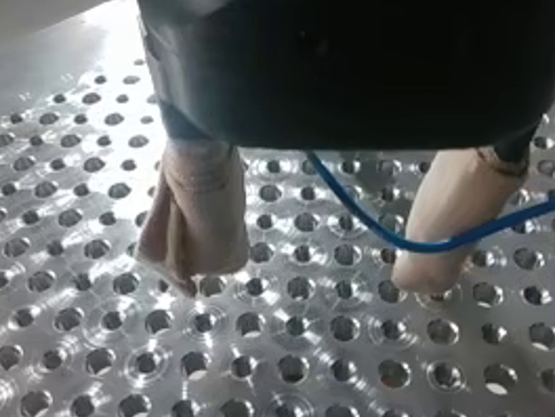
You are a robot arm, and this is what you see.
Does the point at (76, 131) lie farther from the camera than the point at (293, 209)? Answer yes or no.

yes

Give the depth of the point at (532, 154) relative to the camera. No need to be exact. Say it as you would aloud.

twenty-three centimetres

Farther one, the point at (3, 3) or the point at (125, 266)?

the point at (3, 3)

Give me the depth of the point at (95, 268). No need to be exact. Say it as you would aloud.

twenty-one centimetres

